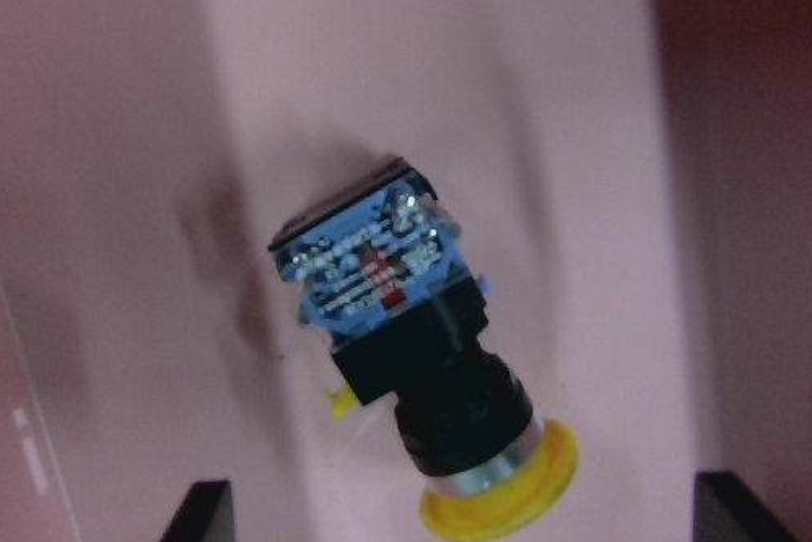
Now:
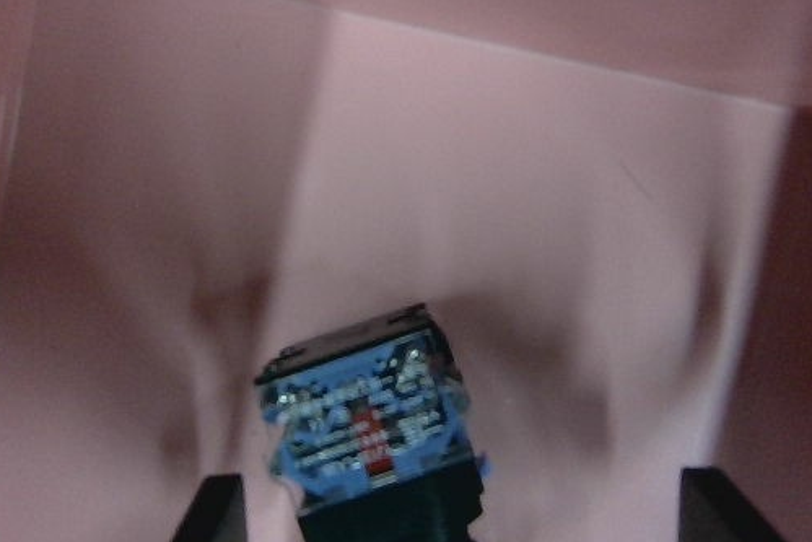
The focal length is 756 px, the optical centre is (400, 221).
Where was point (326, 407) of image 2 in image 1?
[336, 257]
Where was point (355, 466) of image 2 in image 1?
[372, 302]
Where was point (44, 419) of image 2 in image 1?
[107, 375]
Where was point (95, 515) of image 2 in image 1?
[185, 435]
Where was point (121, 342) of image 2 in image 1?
[142, 286]
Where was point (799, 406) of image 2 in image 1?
[741, 109]
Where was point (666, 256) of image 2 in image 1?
[580, 24]
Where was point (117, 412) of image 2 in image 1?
[166, 345]
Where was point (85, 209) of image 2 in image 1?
[59, 184]
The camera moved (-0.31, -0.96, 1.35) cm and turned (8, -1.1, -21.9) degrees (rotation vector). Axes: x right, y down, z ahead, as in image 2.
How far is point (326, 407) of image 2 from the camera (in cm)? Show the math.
In image 1: (336, 257)
Lens distortion: small
With the camera's turn undone = (336, 257) rotated by (-8, 1.1, 21.9) degrees = (320, 337)
Parallax in y = 337 - 407 = -70 px
Pixels from centre = 337 - 221 = 116 px
Depth = (focal length · move down - pixels from centre · move ahead) / parallax = (756 · (-0.96) - 116 · 1.35) / (-70) = (-725.76 - 156.6) / (-70) = -882.36 / (-70) = 12.6 cm
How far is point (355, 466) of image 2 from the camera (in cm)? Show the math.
In image 1: (372, 302)
Lens distortion: small
With the camera's turn undone = (372, 302) rotated by (-8, 1.1, 21.9) degrees = (337, 394)
Parallax in y = 394 - 466 = -72 px
Pixels from centre = 394 - 221 = 173 px
Depth = (focal length · move down - pixels from centre · move ahead) / parallax = (756 · (-0.96) - 173 · 1.35) / (-72) = (-725.76 - 233.55) / (-72) = -959.31 / (-72) = 13.3 cm
